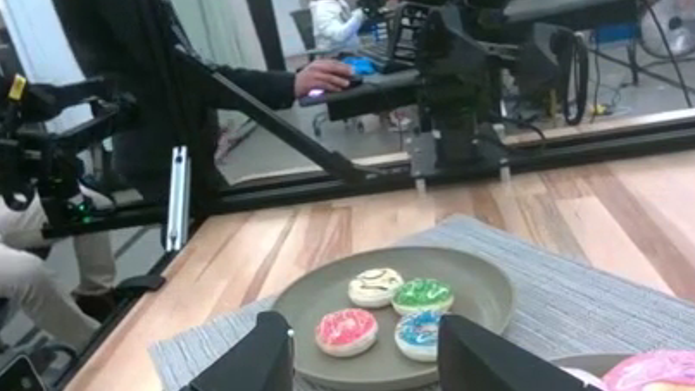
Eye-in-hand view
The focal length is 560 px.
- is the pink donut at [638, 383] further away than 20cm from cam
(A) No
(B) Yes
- B
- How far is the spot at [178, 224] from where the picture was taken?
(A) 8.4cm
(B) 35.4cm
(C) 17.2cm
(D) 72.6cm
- D
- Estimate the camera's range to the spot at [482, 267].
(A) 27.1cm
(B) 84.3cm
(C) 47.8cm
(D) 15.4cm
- C
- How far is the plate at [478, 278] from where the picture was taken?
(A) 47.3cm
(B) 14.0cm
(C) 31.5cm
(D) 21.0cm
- A
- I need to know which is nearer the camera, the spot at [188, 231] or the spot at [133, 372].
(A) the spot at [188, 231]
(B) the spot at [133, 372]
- B
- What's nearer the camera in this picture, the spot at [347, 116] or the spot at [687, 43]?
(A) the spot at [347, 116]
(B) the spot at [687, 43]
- A
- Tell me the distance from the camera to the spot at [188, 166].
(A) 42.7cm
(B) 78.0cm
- B
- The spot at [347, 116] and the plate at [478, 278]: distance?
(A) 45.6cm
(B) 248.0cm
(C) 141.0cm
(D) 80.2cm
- D
